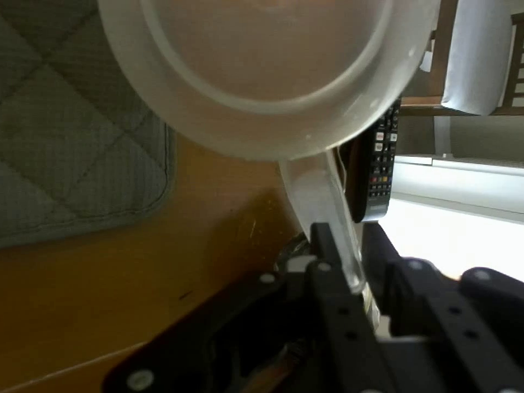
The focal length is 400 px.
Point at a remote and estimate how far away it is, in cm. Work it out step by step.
Pixel: (381, 169)
Edges: (354, 157), (393, 162)
Size in pixels = sqrt((393 - 354)**2 + (162 - 157)**2) = 39 px
Actual size ~ 4.0 cm
Depth = focal length * actual size / size in pixels = 400 * 4.0 / 39 = 41.0 cm
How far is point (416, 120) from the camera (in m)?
2.051
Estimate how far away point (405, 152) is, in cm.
203.5
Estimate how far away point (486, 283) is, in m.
0.117
